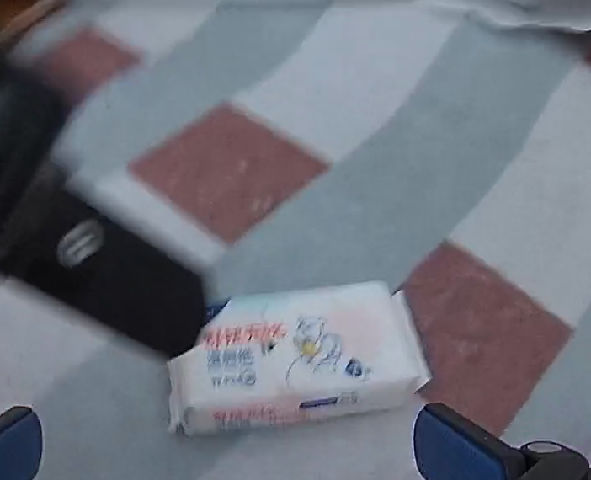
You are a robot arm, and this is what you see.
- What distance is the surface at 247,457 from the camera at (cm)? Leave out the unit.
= 20.3
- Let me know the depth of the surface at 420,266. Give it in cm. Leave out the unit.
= 25.9
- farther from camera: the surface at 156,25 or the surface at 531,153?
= surface at 156,25
